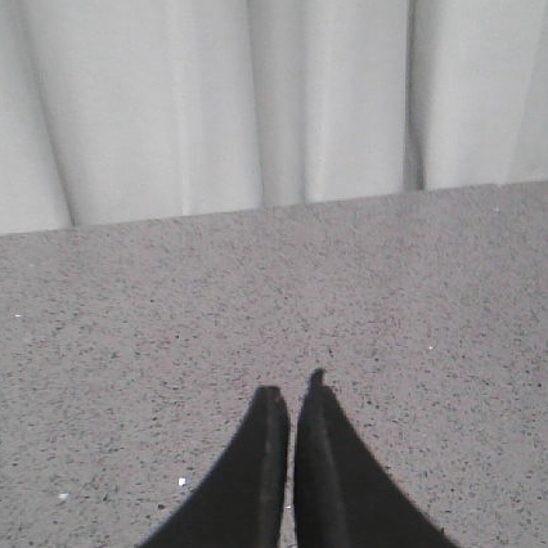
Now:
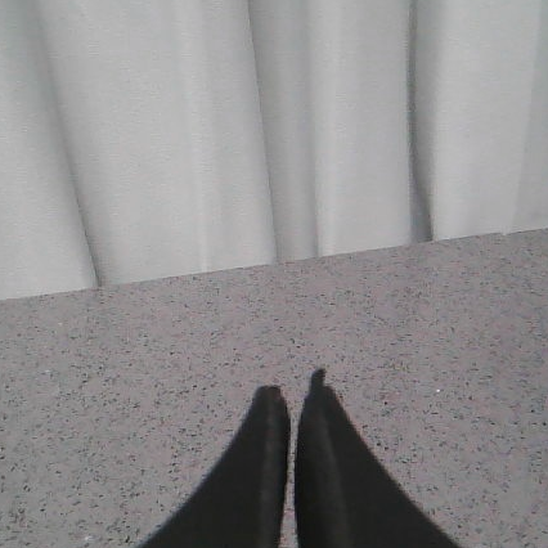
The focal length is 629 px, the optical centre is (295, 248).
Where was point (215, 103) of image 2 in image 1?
[203, 31]
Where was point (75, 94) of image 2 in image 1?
[47, 14]
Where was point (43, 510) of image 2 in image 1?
[15, 464]
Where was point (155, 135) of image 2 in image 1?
[135, 64]
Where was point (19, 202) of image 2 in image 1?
out of view
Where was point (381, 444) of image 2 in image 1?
[372, 402]
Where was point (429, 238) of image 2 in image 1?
[421, 186]
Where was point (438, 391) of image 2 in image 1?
[430, 348]
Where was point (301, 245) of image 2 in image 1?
[288, 187]
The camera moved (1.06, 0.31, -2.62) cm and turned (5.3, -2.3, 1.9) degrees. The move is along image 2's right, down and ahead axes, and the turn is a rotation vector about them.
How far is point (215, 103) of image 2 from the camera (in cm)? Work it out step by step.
Match in image 1: (203, 31)
Lens distortion: small
Corrected for the turn = (203, 31) rotated by (-5.3, 2.3, -1.9) degrees = (225, 98)
Parallax in x = 225 - 215 = 10 px
Pixels from centre = 225 - 295 = -70 px
Depth = (focal length * move right - pixels from centre * move ahead) / parallax = (629 * 1.06 - (-70) * (-2.62)) / 10 = (666.74 - 183.4) / 10 = 483.34 / 10 = 48.3 cm
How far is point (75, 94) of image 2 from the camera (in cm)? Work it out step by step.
Match in image 1: (47, 14)
Lens distortion: small
Corrected for the turn = (47, 14) rotated by (-5.3, 2.3, -1.9) degrees = (76, 89)
Parallax in y = 89 - 94 = -5 px, too small to triangulate
Depth ~ 49.7 cm
